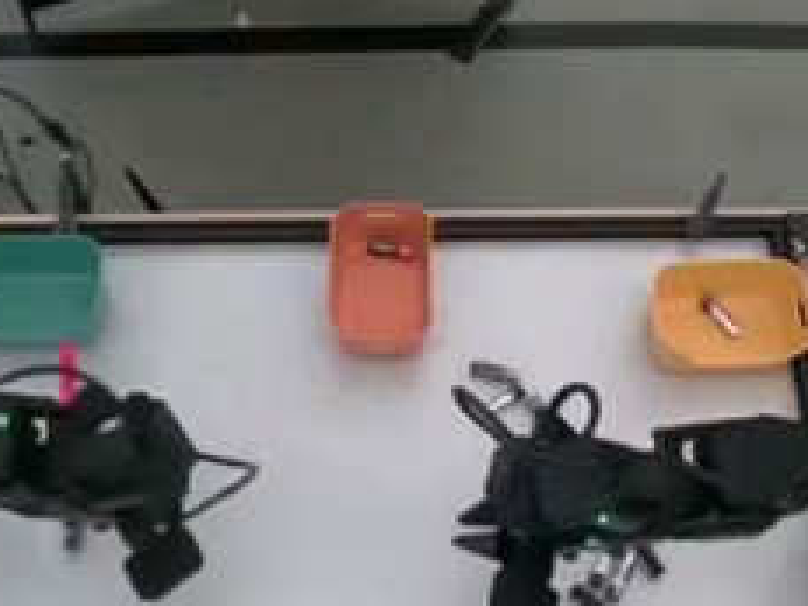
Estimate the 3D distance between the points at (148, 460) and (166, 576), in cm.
14.2
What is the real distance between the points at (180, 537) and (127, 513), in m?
0.048
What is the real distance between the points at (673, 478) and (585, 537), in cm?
9.5
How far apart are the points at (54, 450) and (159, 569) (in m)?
0.153
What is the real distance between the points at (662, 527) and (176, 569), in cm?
37.8
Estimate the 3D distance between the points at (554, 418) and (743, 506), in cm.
19.9
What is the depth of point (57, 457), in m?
0.790
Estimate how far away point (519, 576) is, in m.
0.840
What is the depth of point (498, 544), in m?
0.873
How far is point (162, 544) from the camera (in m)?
0.897
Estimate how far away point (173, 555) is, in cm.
89.2
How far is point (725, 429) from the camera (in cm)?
78.0
